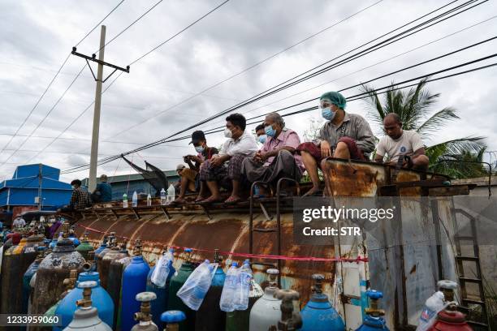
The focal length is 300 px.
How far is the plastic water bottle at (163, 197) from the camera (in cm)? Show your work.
Opposite edges: (163, 188), (163, 205)
Actual size ≈ 36.6 cm
Size in pixels = 205 − 188 = 17 px
Distance = focal length × actual size / size in pixels = 300 × 36.6 / 17 = 645.9 cm
